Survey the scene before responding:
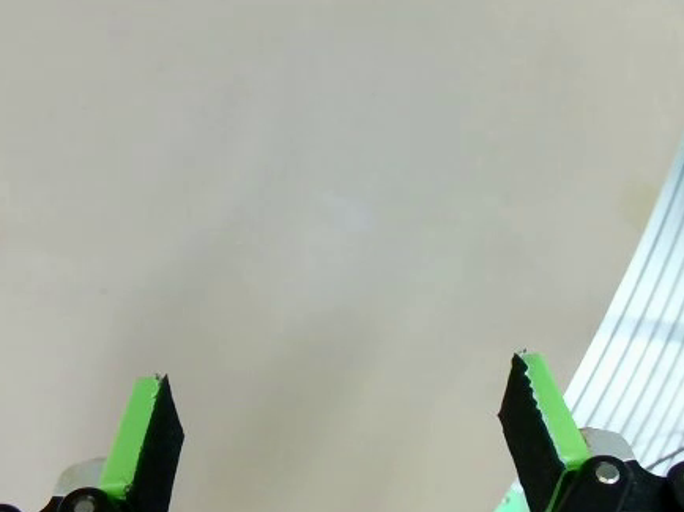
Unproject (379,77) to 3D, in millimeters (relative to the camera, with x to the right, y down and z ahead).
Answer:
(27, -125, 388)

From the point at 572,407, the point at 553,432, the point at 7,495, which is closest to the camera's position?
the point at 553,432

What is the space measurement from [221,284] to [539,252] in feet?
0.779

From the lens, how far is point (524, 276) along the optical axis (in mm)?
418

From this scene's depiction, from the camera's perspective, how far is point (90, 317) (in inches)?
13.77

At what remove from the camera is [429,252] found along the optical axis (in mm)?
400

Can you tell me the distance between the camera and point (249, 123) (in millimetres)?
369

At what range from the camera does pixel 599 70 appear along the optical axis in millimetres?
431

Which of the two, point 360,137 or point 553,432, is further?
point 360,137

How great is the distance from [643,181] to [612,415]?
0.302m

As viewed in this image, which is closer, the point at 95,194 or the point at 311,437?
the point at 95,194

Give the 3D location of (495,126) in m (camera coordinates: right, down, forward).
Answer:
(0.115, -0.095, 0.409)

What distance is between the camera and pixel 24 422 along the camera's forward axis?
340 mm

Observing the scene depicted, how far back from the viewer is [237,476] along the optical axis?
0.374 m

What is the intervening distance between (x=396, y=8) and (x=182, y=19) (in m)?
0.154

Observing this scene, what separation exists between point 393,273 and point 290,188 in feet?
0.300

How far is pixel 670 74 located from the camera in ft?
1.481

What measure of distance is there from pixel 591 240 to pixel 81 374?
0.395m

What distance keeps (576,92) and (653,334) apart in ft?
1.153

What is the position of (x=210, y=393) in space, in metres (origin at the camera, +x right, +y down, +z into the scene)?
(-0.087, 0.092, 0.369)

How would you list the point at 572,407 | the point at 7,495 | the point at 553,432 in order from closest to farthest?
the point at 553,432, the point at 7,495, the point at 572,407

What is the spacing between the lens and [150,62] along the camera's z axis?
353 mm
